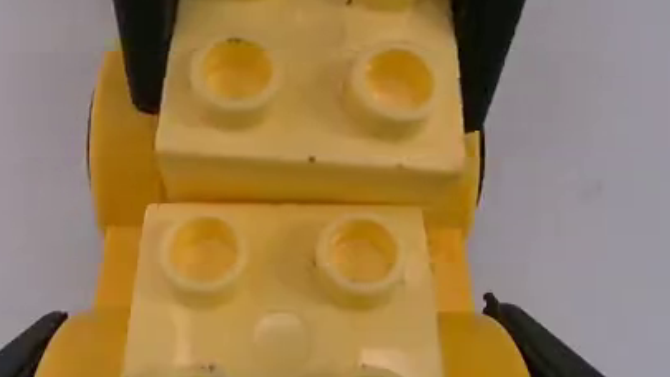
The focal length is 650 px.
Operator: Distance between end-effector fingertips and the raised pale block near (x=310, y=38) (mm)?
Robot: 48 millimetres
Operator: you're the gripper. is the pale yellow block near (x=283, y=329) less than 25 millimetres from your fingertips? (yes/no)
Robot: No
